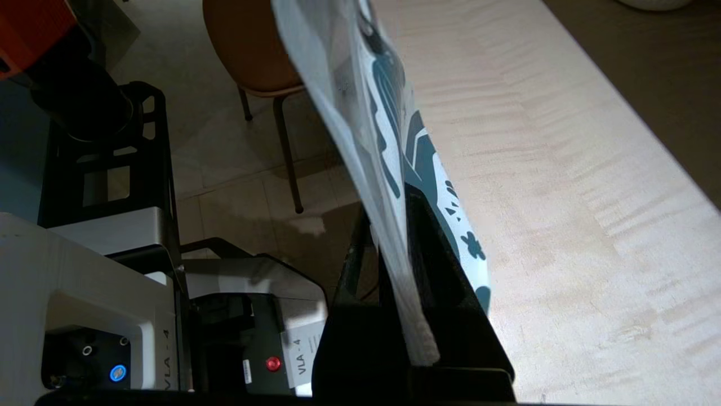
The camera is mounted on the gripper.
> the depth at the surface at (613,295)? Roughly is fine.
22 centimetres
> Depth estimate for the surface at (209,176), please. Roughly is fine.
121 centimetres
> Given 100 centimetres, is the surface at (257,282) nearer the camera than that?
yes
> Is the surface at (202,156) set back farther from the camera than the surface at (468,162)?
yes
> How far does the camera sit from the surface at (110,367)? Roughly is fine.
39 centimetres
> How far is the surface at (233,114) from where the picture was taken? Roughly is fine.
133 centimetres
